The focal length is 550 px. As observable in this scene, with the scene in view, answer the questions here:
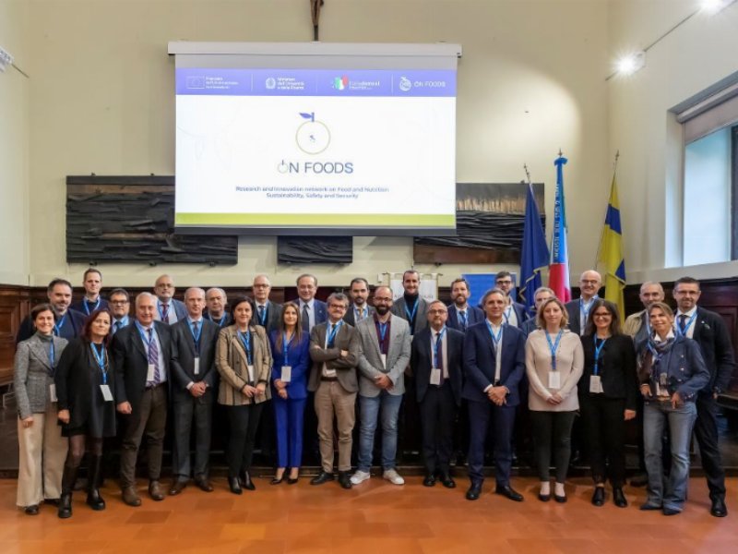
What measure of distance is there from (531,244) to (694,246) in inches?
67.1

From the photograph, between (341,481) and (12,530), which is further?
(341,481)

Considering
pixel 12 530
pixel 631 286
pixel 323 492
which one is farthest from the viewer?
pixel 631 286

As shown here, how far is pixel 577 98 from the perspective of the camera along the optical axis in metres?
7.21

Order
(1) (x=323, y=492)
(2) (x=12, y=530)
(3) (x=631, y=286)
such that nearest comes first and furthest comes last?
(2) (x=12, y=530) → (1) (x=323, y=492) → (3) (x=631, y=286)

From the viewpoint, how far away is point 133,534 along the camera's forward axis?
311cm

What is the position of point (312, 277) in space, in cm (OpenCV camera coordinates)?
(-46, 0, 450)

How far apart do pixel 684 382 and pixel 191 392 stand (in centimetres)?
320

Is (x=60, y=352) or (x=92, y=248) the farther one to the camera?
(x=92, y=248)

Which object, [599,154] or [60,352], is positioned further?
[599,154]

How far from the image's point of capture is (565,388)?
3658 millimetres

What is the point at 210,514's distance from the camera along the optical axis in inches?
133

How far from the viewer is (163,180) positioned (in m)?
6.88

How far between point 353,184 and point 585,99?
10.7 feet

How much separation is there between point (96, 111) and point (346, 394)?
5270 mm

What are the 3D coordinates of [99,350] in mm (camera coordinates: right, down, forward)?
(-1723, 468, 3516)

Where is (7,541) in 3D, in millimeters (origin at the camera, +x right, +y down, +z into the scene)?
(-1998, 1462, 3047)

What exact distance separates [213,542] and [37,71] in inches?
255

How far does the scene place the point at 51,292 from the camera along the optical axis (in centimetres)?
393

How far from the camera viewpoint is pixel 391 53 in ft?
22.1

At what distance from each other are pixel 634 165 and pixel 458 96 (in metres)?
2.32

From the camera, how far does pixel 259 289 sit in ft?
14.4

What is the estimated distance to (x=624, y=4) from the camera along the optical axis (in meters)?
6.80
